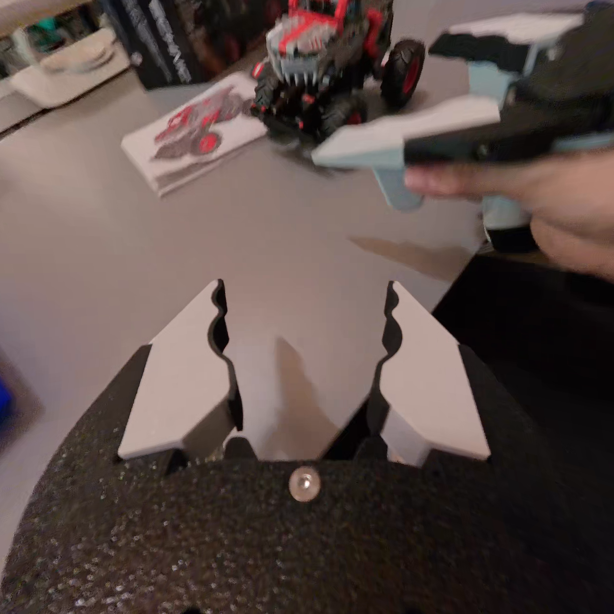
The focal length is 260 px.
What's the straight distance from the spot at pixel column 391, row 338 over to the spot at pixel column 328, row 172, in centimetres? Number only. 23.5
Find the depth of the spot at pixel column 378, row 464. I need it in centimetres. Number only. 5.3
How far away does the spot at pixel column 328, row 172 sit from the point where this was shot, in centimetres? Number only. 27.6
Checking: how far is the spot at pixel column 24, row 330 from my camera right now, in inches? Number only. 8.9
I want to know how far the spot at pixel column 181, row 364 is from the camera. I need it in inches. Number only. 3.2
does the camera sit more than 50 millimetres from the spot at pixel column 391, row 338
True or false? true
